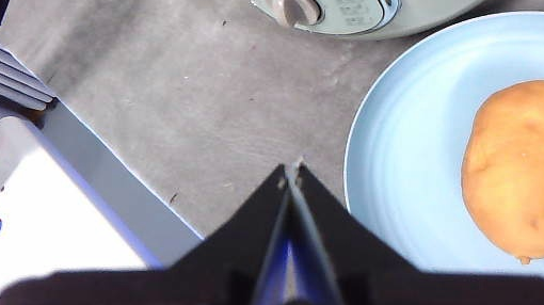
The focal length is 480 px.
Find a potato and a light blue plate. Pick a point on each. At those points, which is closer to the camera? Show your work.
Potato: at (528, 154), depth ~ 24.1 cm
Light blue plate: at (412, 127), depth ~ 32.7 cm
Comparison: 24.1 < 32.7
Closer: potato
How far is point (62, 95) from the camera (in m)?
0.496
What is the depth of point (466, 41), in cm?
32.2
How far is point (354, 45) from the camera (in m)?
0.375
